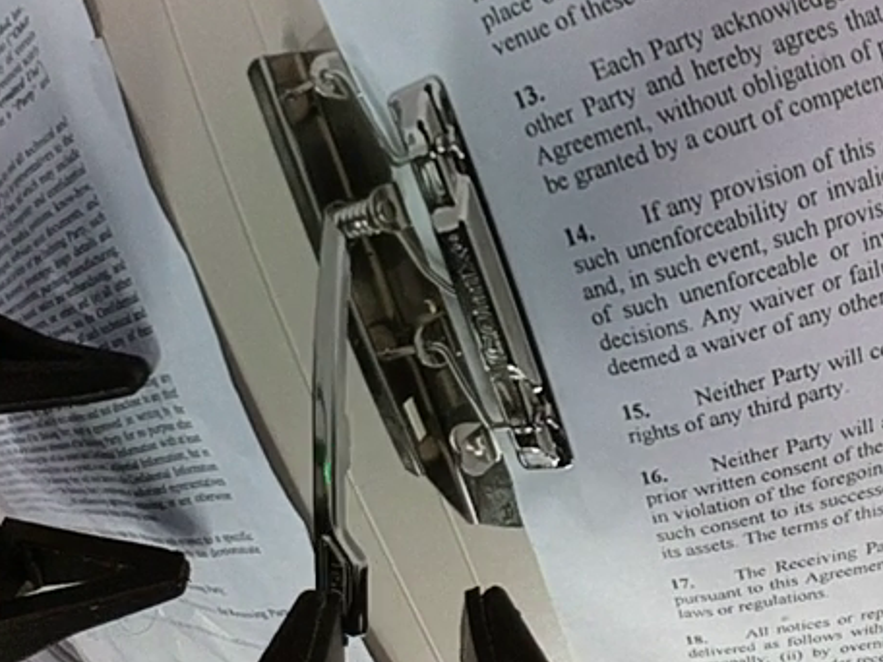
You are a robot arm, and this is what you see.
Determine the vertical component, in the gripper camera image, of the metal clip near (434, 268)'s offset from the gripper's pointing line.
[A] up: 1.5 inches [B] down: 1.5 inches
A
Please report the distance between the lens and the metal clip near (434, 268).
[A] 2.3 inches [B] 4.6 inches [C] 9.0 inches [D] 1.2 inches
B
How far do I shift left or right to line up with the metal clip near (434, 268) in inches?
Right: 0.3 inches.
